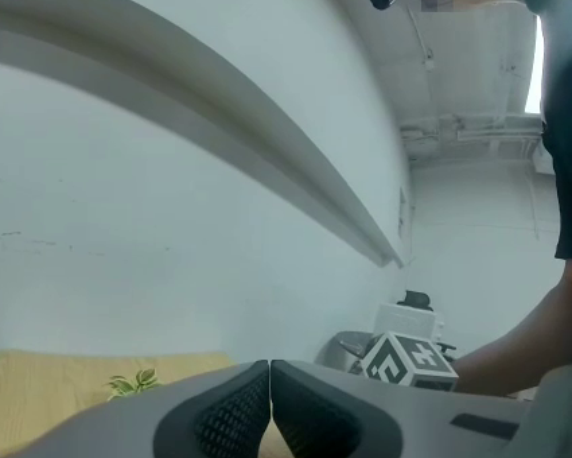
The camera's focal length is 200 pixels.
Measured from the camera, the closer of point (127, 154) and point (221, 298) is point (127, 154).
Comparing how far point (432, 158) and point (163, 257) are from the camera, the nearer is point (163, 257).
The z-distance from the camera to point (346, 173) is 0.906 m.
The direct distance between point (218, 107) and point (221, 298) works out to 0.592 m.
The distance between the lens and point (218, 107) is 0.574 m.
